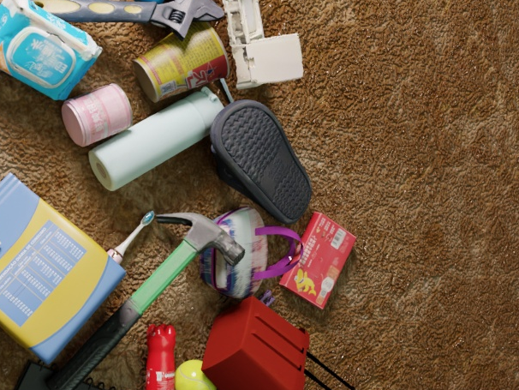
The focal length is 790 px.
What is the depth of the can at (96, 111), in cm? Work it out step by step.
Edge pixels: (65, 128), (129, 103)
Real size across the view ≈ 9.3 cm
Apparent size = √((129 − 65)² + (128 − 103)²) = 69 px
Depth = focal length × real size / apparent size = 790 × 9.3 / 69 = 106.5 cm
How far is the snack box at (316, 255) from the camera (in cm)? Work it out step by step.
Edge pixels: (335, 221), (298, 295)
Real size across the view ≈ 13.3 cm
Apparent size = √((335 − 298)² + (295 − 221)²) = 83 px
Depth = focal length × real size / apparent size = 790 × 13.3 / 83 = 126.6 cm
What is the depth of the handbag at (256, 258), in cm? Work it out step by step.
Edge pixels: (213, 220), (294, 266)
Real size across the view ≈ 14.2 cm
Apparent size = √((294 − 213)² + (266 − 220)²) = 93 px
Depth = focal length × real size / apparent size = 790 × 14.2 / 93 = 120.6 cm
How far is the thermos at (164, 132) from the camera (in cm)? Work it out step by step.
Edge pixels: (94, 175), (219, 100)
Real size across the view ≈ 20.6 cm
Apparent size = √((219 − 94)² + (175 − 100)²) = 146 px
Depth = focal length × real size / apparent size = 790 × 20.6 / 146 = 111.5 cm
